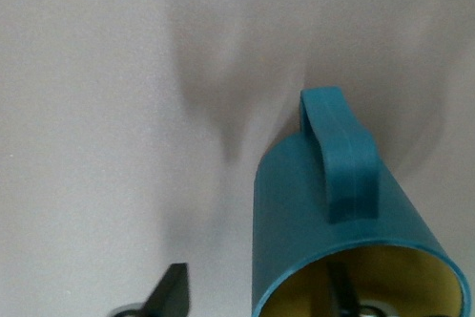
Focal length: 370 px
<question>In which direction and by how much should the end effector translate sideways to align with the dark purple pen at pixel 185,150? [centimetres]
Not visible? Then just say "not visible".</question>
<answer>not visible</answer>
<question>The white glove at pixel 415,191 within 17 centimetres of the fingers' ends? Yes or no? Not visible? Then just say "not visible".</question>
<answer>not visible</answer>
<question>distance from fingertips to the dark teal cup at pixel 308,217? [centimetres]
Not visible? Then just say "not visible".</question>
<answer>about 5.1 centimetres</answer>
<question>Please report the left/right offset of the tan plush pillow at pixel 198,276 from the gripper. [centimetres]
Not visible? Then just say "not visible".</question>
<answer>not visible</answer>
